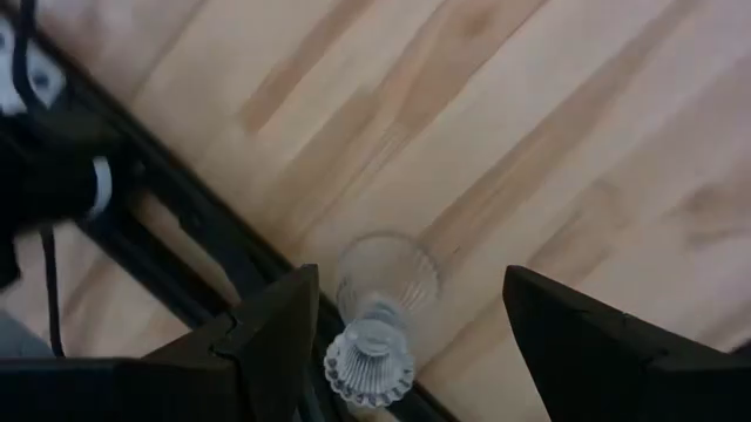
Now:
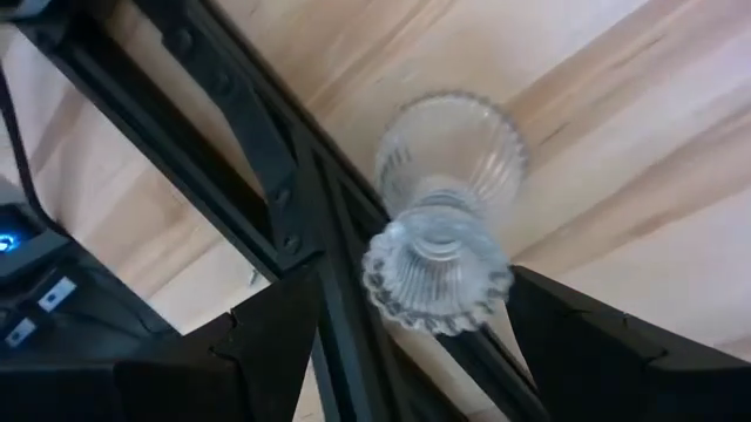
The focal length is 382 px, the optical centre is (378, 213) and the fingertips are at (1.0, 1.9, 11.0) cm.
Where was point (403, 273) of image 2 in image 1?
[352, 366]
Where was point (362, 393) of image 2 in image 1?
out of view
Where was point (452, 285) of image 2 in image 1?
[385, 371]
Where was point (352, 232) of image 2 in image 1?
[320, 339]
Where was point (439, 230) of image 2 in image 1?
[372, 335]
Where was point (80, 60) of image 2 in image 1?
[117, 239]
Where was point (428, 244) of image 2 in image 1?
[368, 344]
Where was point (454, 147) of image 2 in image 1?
[387, 271]
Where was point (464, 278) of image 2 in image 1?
[392, 366]
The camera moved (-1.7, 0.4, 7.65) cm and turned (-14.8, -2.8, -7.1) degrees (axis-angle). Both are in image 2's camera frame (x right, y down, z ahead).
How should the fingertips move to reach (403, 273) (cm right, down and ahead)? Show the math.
In image 1: (352, 366)
Lens distortion: small
Corrected for the turn = (352, 366) rotated by (14.8, 2.8, 7.1) degrees = (360, 257)
Parallax in x = 360 - 403 = -43 px
Pixels from centre = 360 - 378 = -18 px
Depth = (focal length · move right - pixels from centre · move ahead) / parallax = (382 · (-1.7) - (-18) · 7.65) / (-43) = (-649.4 - (-137.7)) / (-43) = -511.7 / (-43) = 11.9 cm
Right of the camera = (x - centre x) · depth / focal length = (403 - 378) · 11.9 / 382 = 0.8 cm
Down from the camera = (y - centre y) · depth / focal length = (273 - 213) · 11.9 / 382 = 1.9 cm
Offset = (right, down, depth) - fingertips = (0.8, 1.9, 11.9) - (1.0, 1.9, 11.0) = (-0.2, 0.0, 0.9) cm
Is that point where the fingertips would close? maybe
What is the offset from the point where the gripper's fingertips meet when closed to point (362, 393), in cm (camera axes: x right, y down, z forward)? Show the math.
In image 1: out of view, so can't triangulate
Depth by eye ≈ 13.3 cm
Right of the camera = (x - centre x) · depth / focal length = (362 - 378) · 13.3 / 382 = -0.6 cm
Down from the camera = (y - centre y) · depth / focal length = (393 - 213) · 13.3 / 382 = 6.3 cm
Offset = (right, down, depth) - fingertips = (-0.6, 6.3, 13.3) - (1.0, 1.9, 11.0) = (-1.6, 4.4, 2.3) cm
Is that point where the fingertips would close? no
